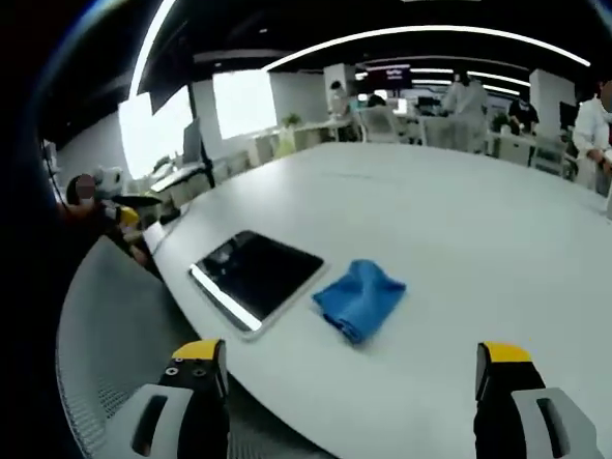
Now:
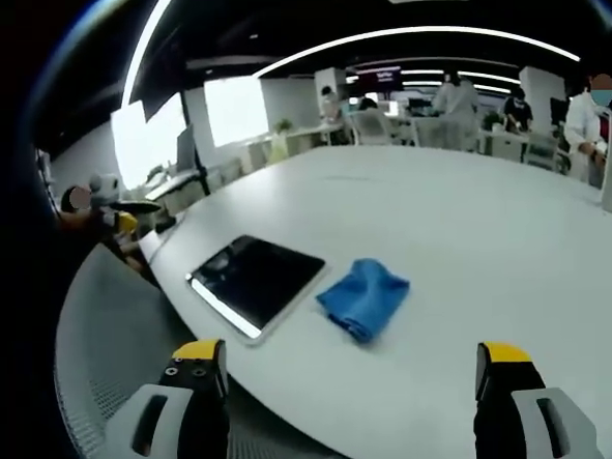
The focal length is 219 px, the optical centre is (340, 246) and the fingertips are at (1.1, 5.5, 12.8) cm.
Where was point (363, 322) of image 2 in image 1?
[355, 324]
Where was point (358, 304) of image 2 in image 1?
[353, 304]
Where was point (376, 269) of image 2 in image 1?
[372, 271]
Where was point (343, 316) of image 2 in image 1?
[337, 317]
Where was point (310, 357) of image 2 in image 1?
[304, 355]
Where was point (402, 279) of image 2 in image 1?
[398, 282]
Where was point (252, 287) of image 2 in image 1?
[252, 282]
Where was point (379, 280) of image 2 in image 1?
[375, 282]
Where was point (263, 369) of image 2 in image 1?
[261, 364]
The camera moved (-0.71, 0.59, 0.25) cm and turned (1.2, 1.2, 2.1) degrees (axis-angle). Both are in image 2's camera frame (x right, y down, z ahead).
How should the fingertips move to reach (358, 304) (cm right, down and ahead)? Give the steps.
Same point in image 1: (353, 304)
Lens distortion: small
With the camera's turn undone = (353, 304) rotated by (-1.2, -1.2, -2.1) degrees = (351, 308)
Parallax in x = 351 - 358 = -7 px, too small to triangulate
Depth ~ 22.6 cm
Right of the camera = (x - centre x) * depth / focal length = (358 - 340) * 22.6 / 219 = 1.9 cm
Down from the camera = (y - centre y) * depth / focal length = (304 - 246) * 22.6 / 219 = 6.0 cm
From the fingertips = (right, down, depth) - fingertips = (1.9, 6.0, 22.6) - (1.1, 5.5, 12.8) = (0.8, 0.5, 9.8) cm
Would the fingertips close on that exact spot? no
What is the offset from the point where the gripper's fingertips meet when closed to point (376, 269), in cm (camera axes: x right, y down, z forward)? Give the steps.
Same point in image 1: (372, 271)
Lens distortion: small
With the camera's turn undone = (372, 271) rotated by (-1.2, -1.2, -2.1) degrees = (368, 274)
Parallax in x = 368 - 376 = -8 px, too small to triangulate
Depth ~ 26.4 cm
Right of the camera = (x - centre x) * depth / focal length = (376 - 340) * 26.4 / 219 = 4.3 cm
Down from the camera = (y - centre y) * depth / focal length = (269 - 246) * 26.4 / 219 = 2.8 cm
From the fingertips = (right, down, depth) - fingertips = (4.3, 2.8, 26.4) - (1.1, 5.5, 12.8) = (3.2, -2.7, 13.6) cm
Would the fingertips close on that exact spot? no
